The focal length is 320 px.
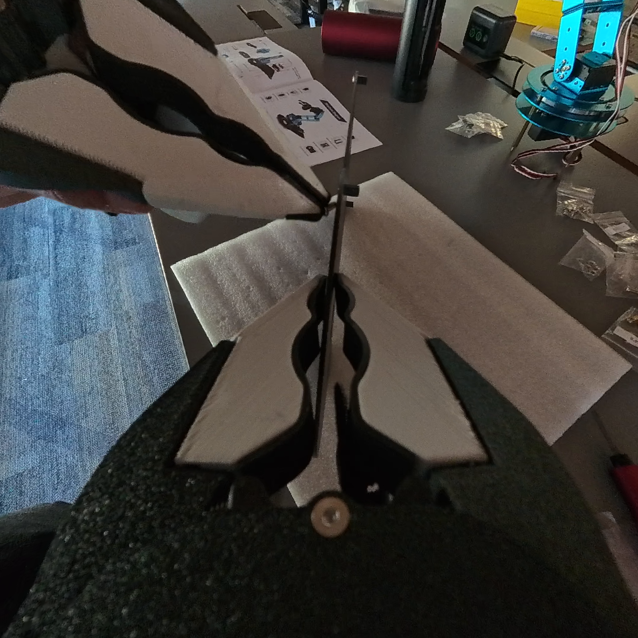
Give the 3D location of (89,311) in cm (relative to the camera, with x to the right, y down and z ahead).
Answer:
(-108.7, -4.3, 159.6)

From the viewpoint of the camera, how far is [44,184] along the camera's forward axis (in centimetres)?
10.2

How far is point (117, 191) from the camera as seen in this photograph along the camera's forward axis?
0.106m

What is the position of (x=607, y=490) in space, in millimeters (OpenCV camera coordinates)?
(198, 116, 214)

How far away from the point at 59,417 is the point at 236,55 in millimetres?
1445

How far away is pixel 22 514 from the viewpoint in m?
0.293

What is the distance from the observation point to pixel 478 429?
0.068 m

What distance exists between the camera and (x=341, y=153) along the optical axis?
1.386 feet

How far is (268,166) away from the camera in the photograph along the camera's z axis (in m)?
0.125

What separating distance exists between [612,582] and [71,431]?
1656mm

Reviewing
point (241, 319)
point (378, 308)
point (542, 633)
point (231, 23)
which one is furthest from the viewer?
point (231, 23)

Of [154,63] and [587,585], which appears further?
[154,63]

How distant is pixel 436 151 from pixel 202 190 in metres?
0.413

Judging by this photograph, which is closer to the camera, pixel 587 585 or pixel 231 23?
pixel 587 585

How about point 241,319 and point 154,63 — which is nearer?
point 154,63

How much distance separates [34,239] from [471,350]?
2.370 m

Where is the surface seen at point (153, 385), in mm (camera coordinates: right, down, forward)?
(-682, 271, 1390)

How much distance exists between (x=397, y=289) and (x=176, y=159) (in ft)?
0.758

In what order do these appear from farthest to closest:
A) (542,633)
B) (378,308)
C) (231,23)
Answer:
(231,23)
(378,308)
(542,633)

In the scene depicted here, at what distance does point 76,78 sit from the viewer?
0.103 m

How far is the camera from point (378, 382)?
81mm

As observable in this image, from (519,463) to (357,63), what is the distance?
703 mm

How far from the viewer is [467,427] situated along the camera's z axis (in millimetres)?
69
